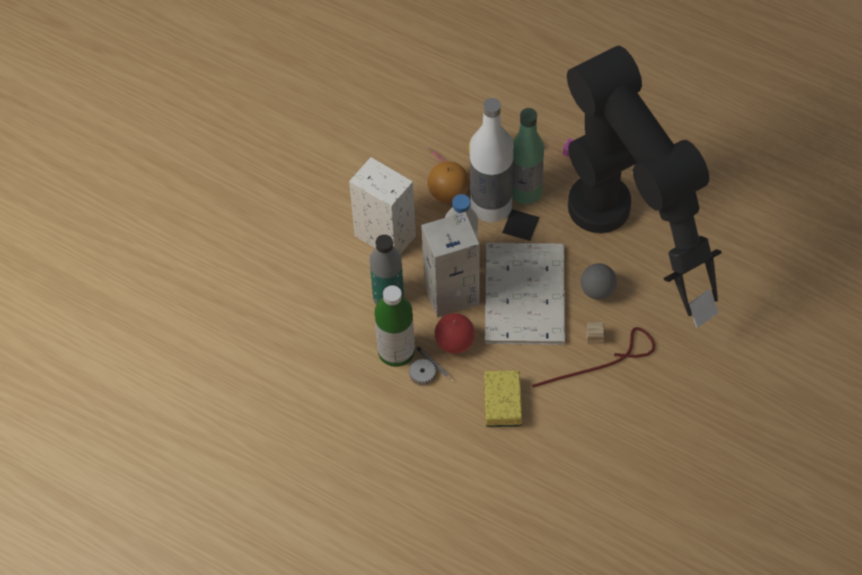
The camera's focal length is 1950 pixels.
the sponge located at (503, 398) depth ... 10.9 ft.
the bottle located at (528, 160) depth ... 11.3 ft.
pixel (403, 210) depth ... 11.2 ft.
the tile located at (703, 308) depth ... 10.9 ft.
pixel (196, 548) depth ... 10.5 ft.
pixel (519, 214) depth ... 11.6 ft.
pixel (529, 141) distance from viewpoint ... 11.2 ft.
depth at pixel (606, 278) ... 11.2 ft.
